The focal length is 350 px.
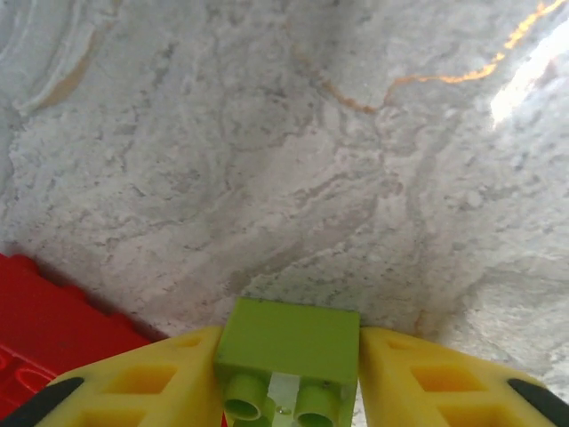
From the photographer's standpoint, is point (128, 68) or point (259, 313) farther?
point (259, 313)

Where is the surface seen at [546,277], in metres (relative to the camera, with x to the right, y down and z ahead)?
(0.052, 0.013, 0.070)

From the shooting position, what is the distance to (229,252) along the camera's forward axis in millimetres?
83

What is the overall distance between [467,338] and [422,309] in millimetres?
14

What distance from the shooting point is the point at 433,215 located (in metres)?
0.07

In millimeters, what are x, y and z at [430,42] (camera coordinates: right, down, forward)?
(21, -26, 52)

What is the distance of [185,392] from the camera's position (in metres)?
0.06

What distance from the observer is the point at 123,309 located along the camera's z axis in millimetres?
104

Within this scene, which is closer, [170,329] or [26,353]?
[26,353]

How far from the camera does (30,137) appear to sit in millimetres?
76

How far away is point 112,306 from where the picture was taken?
0.10m

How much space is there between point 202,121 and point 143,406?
5.1cm

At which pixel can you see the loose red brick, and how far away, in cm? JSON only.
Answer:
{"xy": [45, 316], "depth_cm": 9.1}

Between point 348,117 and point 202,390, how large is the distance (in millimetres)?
59

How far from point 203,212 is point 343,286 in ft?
0.12

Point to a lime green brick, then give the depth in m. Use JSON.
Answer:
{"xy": [289, 342], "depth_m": 0.079}

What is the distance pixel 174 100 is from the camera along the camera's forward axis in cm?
6.5

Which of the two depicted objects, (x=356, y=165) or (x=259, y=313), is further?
(x=259, y=313)

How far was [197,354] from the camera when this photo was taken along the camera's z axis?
73mm
